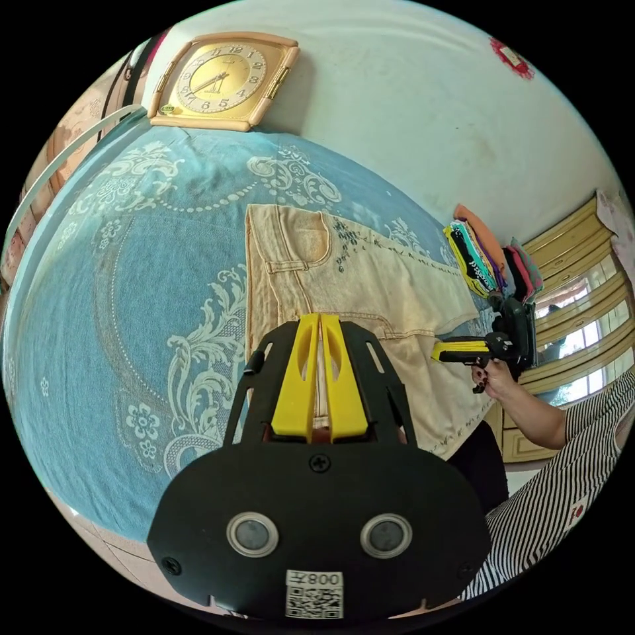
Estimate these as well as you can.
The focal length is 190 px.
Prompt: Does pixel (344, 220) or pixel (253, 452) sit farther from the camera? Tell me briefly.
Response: Looks like pixel (344, 220).

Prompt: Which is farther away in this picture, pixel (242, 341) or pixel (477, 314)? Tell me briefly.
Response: Pixel (477, 314) is more distant.

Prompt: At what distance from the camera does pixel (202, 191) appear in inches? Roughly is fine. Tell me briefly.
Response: 12 inches.

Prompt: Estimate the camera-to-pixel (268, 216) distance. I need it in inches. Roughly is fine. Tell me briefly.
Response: 12 inches, roughly.

